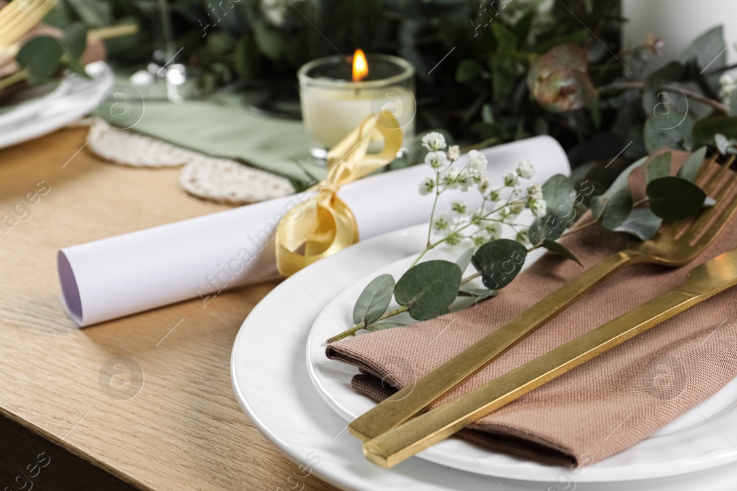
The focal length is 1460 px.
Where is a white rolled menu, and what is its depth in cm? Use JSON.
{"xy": [244, 240], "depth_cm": 63.6}
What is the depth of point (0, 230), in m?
0.705
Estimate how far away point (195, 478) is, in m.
0.512
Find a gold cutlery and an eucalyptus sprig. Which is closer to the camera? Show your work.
Gold cutlery: pixel (619, 328), depth: about 53.2 cm
Eucalyptus sprig: pixel (507, 221), depth: about 61.2 cm
Depths: 53.2 < 61.2
Closer: gold cutlery
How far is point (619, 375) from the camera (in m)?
0.517
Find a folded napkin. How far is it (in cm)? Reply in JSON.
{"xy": [632, 366], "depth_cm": 52.3}
